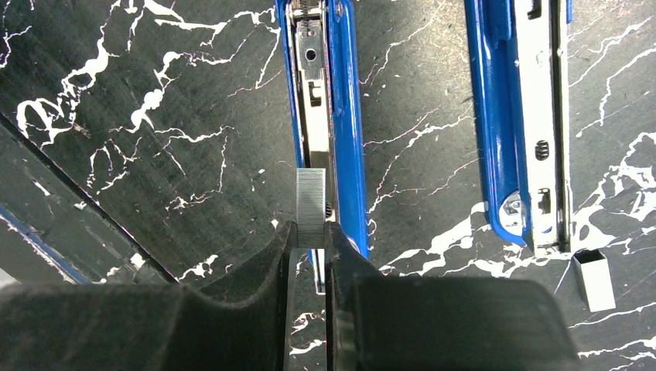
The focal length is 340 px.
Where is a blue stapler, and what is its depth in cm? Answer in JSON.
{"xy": [515, 27], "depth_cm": 11.8}
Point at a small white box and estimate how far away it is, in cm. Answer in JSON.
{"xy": [595, 285], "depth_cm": 18.1}
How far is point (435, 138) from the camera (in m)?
0.168
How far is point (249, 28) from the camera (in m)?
0.159
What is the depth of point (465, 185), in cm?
17.6
